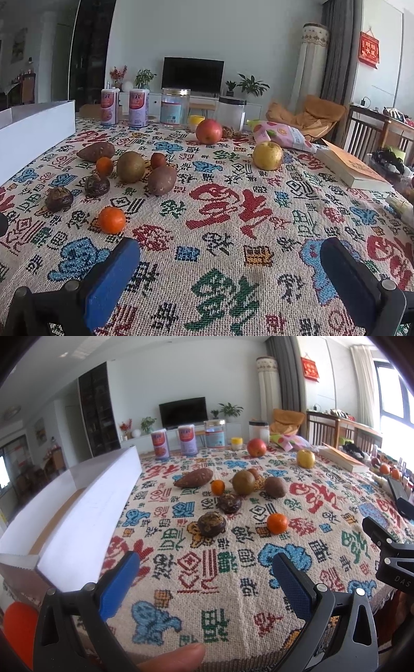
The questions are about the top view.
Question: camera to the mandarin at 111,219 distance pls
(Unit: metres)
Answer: Roughly 0.21 metres.

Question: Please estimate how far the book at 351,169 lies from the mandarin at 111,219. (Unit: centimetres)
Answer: Roughly 48 centimetres.

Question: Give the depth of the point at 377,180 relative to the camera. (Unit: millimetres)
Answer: Roughly 385 millimetres.

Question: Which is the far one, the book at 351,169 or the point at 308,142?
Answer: The point at 308,142.

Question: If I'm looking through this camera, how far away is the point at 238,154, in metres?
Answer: Roughly 0.51 metres.

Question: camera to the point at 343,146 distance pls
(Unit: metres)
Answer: Roughly 2.11 metres.

